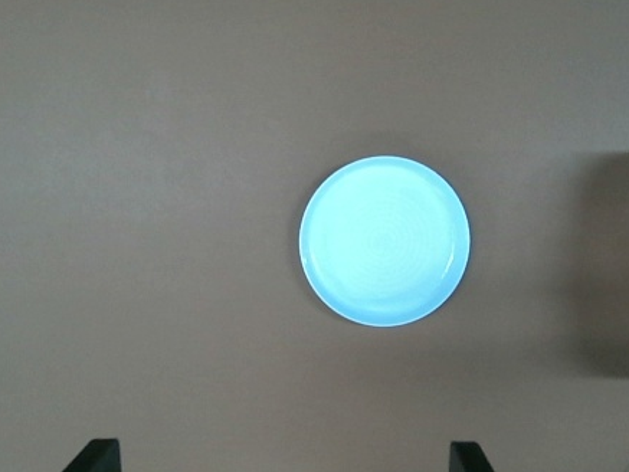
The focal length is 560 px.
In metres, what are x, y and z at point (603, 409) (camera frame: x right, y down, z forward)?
(0.337, 0.202, 0.633)

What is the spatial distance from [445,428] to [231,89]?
0.454 m

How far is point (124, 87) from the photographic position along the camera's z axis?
622 mm

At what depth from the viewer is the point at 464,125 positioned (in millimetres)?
624

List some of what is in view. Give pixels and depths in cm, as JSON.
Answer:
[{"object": "light blue plate", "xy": [386, 239], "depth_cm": 62.2}]

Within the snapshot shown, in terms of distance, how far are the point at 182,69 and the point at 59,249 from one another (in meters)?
0.243

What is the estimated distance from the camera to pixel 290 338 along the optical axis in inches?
24.83

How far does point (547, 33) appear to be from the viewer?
2.038 ft

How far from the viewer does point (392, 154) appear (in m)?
0.626

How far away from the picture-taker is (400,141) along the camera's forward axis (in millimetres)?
625

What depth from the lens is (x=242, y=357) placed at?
63.1cm

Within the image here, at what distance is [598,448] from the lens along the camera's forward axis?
0.635 m

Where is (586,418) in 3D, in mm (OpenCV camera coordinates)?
(317, 212, 634)

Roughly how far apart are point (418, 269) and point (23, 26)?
20.07 inches

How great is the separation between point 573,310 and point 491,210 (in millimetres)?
149
